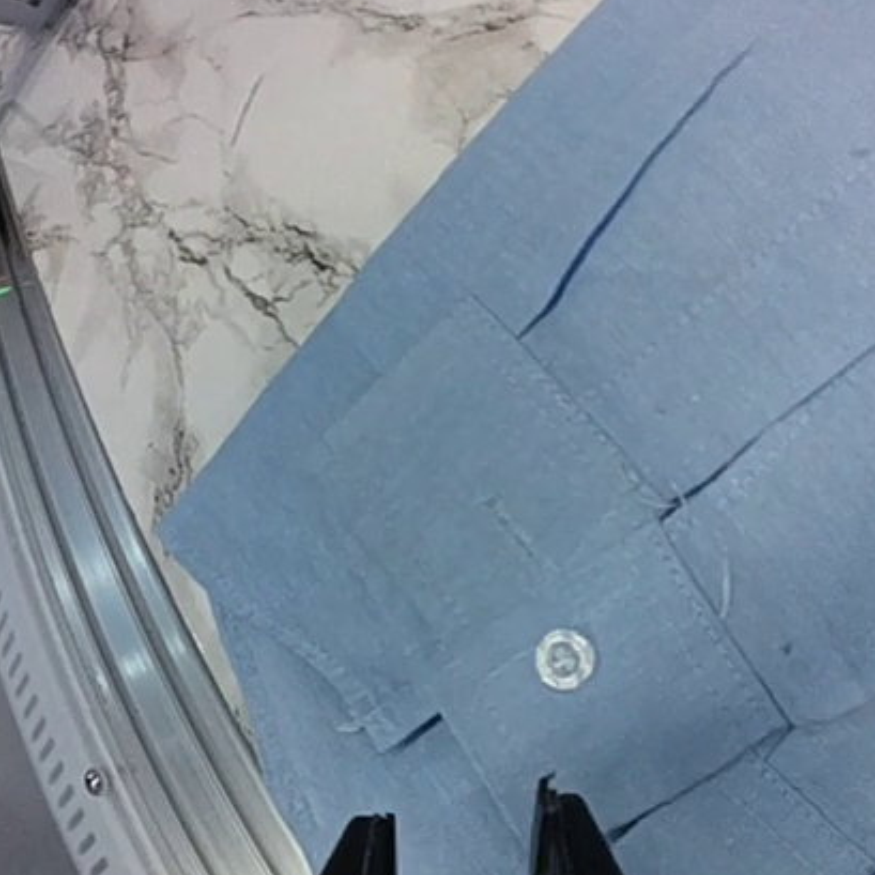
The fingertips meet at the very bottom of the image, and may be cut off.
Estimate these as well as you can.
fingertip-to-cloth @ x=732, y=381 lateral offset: right: 5cm
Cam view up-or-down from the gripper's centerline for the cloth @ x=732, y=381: up
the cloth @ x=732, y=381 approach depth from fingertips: 6cm
